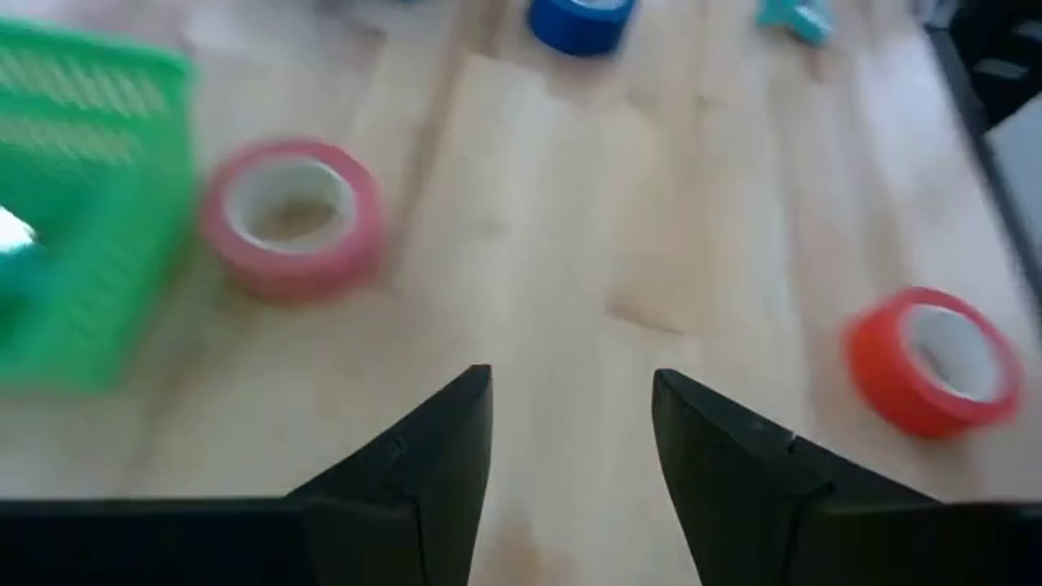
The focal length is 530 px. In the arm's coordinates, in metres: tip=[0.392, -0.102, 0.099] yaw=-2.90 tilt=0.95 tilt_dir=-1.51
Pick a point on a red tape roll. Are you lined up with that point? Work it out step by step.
Red tape roll: at (935, 367)
Spot straight below the gripper: (494, 490)
Gap right in the picture ≈ 0.189 m
Gap up in the picture ≈ 0.056 m
Picture right, in the arm's axes = (cos(yaw), sin(yaw)) = (cos(-2.90), sin(-2.90)) = (-0.971, -0.239)
Picture up, in the arm's axes = (-sin(yaw), cos(yaw)) = (0.239, -0.971)
Move = gap right × picture right + gap up × picture up = 0.189 × (-0.971, -0.239) + 0.056 × (0.239, -0.971) = (-0.170, -0.100) m
Target = tip + move = (0.392, -0.102) + (-0.170, -0.100) = (0.222, -0.202) m
Length of the move = √((-0.170)² + (-0.100)²) = 0.197 m
Lined up (within 0.02 m)? 0.197 ≥ 0.02, so no
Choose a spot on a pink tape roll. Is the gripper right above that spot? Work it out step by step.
Pink tape roll: at (284, 173)
Spot straight below the gripper: (494, 490)
Gap right in the picture ≈ -0.091 m
Gap up in the picture ≈ 0.107 m
Picture right, in the arm's axes = (cos(yaw), sin(yaw)) = (cos(-2.90), sin(-2.90)) = (-0.971, -0.239)
Picture up, in the arm's axes = (-sin(yaw), cos(yaw)) = (0.239, -0.971)
Move = gap right × picture right + gap up × picture up = -0.091 × (-0.971, -0.239) + 0.107 × (0.239, -0.971) = (0.114, -0.082) m
Target = tip + move = (0.392, -0.102) + (0.114, -0.082) = (0.506, -0.184) m
Length of the move = √(0.114² + (-0.082)²) = 0.140 m
Lined up (within 0.02 m)? 0.140 ≥ 0.02, so no
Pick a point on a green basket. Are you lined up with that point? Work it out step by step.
Green basket: at (95, 139)
Spot straight below the gripper: (494, 490)
Gap right in the picture ≈ -0.161 m
Gap up in the picture ≈ 0.113 m
Picture right, in the arm's axes = (cos(yaw), sin(yaw)) = (cos(-2.90), sin(-2.90)) = (-0.971, -0.239)
Picture up, in the arm's axes = (-sin(yaw), cos(yaw)) = (0.239, -0.971)
Move = gap right × picture right + gap up × picture up = -0.161 × (-0.971, -0.239) + 0.113 × (0.239, -0.971) = (0.183, -0.071) m
Target = tip + move = (0.392, -0.102) + (0.183, -0.071) = (0.575, -0.173) m
Length of the move = √(0.183² + (-0.071)²) = 0.196 m
Lined up (within 0.02 m)? 0.196 ≥ 0.02, so no
